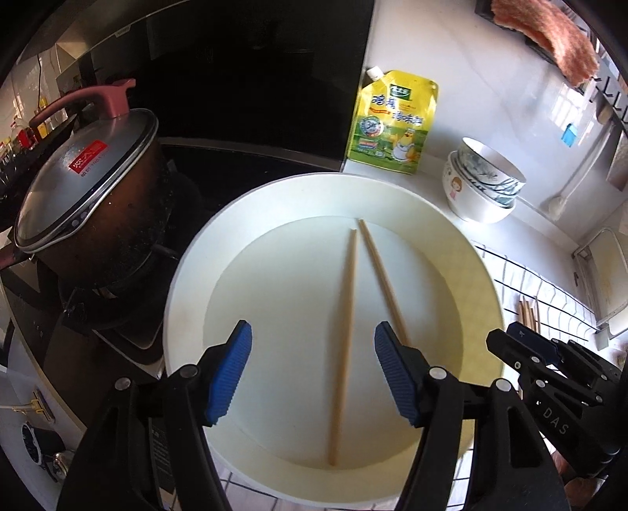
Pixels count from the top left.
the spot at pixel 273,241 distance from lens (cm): 24.9
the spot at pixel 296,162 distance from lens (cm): 36.2
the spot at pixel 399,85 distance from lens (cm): 28.1
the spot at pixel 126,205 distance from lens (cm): 14.3
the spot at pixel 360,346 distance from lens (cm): 20.2
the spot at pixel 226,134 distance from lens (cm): 36.0
